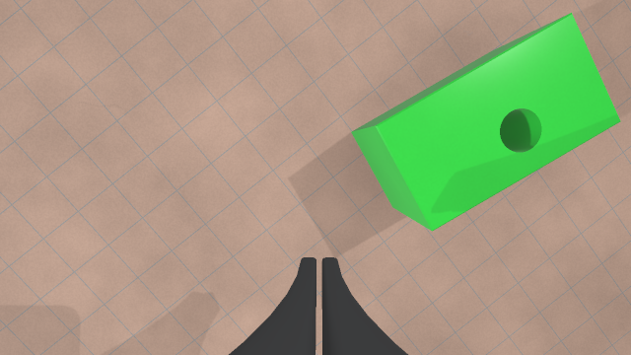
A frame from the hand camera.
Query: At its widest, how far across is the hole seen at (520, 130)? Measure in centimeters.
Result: 1.4
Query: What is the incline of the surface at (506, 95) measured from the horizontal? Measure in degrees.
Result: 0
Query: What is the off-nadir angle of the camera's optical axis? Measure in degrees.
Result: 6
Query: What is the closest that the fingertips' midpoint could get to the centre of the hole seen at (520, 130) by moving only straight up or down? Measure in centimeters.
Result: 7.7
